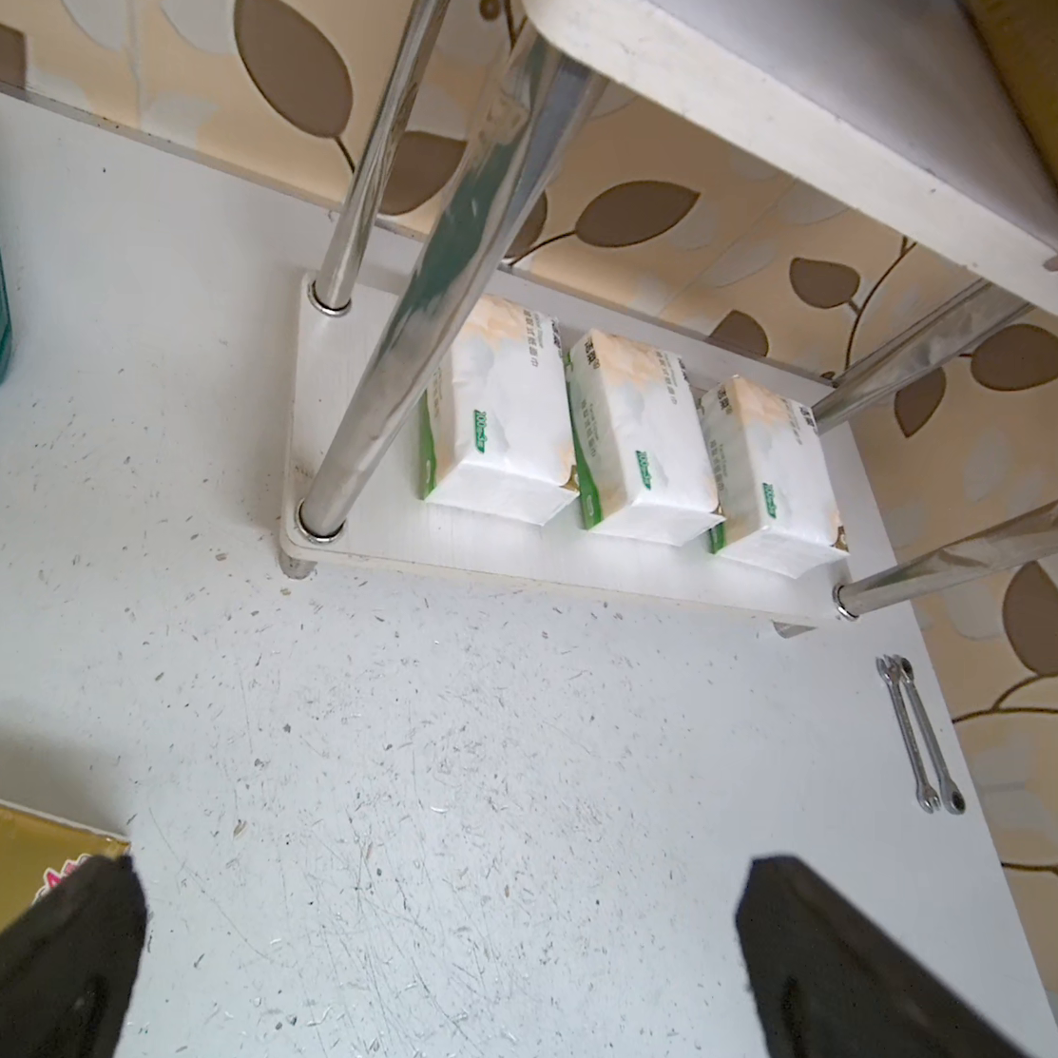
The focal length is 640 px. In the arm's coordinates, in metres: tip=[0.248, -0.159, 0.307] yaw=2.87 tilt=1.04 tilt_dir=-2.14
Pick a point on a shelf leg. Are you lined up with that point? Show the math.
Shelf leg: at (545, 99)
Going straight down, the gripper lands at: (191, 898)
Error right in the picture ≈ 0.017 m
Error up in the picture ≈ 0.165 m
Picture right, in the arm's axes = (cos(yaw), sin(yaw)) = (cos(2.87), sin(2.87)) = (-0.963, 0.268)
Picture up, in the arm's axes = (-sin(yaw), cos(yaw)) = (-0.268, -0.963)
Move = error right * picture right + error up * picture up = 0.017 * (-0.963, 0.268) + 0.165 * (-0.268, -0.963) = (-0.061, -0.154) m
Goal = tip + move = (0.248, -0.159) + (-0.061, -0.154) = (0.187, -0.313) m
Length of the move = sqrt((-0.061)^2 + (-0.154)^2) = 0.166 m
Lined up (within 0.02 m)? 0.166 >= 0.02, so no
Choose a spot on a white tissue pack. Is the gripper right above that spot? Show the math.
White tissue pack: at (493, 408)
Going straight down, the gripper lands at: (191, 898)
Error right in the picture ≈ 0.114 m
Error up in the picture ≈ 0.240 m
Picture right, in the arm's axes = (cos(yaw), sin(yaw)) = (cos(2.87), sin(2.87)) = (-0.963, 0.268)
Picture up, in the arm's axes = (-sin(yaw), cos(yaw)) = (-0.268, -0.963)
Move = error right * picture right + error up * picture up = 0.114 * (-0.963, 0.268) + 0.240 * (-0.268, -0.963) = (-0.174, -0.201) m
Goal = tip + move = (0.248, -0.159) + (-0.174, -0.201) = (0.074, -0.360) m
Length of the move = sqrt((-0.174)^2 + (-0.201)^2) = 0.266 m
Lined up (within 0.02 m)? 0.266 >= 0.02, so no
